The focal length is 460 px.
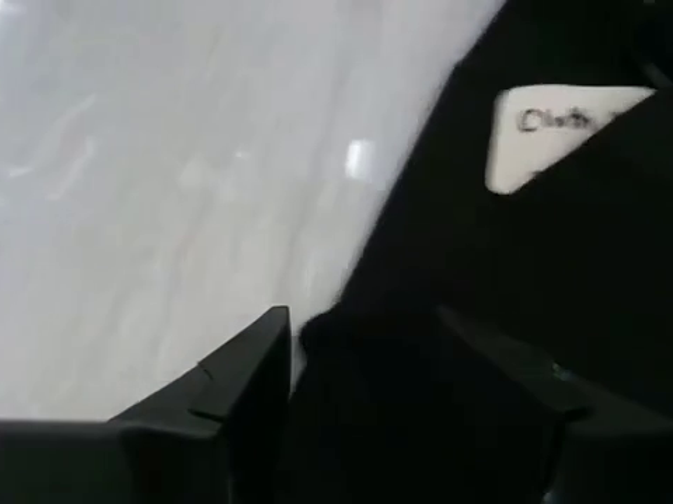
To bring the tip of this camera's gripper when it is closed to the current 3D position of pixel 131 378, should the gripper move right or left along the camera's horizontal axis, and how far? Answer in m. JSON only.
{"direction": "left", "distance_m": 0.059}

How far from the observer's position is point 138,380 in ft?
0.37

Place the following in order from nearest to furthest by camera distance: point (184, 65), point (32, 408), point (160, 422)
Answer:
point (160, 422), point (32, 408), point (184, 65)

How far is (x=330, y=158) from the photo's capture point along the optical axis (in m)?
0.14

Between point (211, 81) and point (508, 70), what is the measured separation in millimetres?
95

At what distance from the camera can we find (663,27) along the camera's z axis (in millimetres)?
146

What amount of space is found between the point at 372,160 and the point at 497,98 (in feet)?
0.14

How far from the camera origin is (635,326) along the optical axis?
0.12m

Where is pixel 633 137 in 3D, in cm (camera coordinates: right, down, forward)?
(8.5, -3.3, 13.3)

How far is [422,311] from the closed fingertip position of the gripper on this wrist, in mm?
19

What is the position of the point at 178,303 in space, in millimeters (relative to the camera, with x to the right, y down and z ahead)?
(-43, 14, 120)

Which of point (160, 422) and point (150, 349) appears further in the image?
point (150, 349)

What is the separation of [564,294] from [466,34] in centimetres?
9.1

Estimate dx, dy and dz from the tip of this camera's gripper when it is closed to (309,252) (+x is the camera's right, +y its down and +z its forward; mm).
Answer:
(-14, -20, 16)

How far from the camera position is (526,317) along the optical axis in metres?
0.12

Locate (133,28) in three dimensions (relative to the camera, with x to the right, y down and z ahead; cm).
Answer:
(-7.0, -7.7, 15.3)

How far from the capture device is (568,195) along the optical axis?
129mm

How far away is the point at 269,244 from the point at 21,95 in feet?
0.32

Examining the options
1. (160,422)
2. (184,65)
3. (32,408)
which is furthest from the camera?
(184,65)

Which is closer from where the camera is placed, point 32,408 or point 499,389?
point 499,389

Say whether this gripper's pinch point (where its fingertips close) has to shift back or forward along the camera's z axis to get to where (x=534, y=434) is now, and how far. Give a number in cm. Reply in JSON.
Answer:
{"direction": "back", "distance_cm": 4.5}

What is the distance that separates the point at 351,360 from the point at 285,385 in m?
0.03

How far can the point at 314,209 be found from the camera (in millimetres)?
130

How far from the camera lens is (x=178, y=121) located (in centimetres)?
14.0

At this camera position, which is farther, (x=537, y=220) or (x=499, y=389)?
(x=537, y=220)

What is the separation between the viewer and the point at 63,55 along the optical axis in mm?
149

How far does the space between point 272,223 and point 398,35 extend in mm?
79
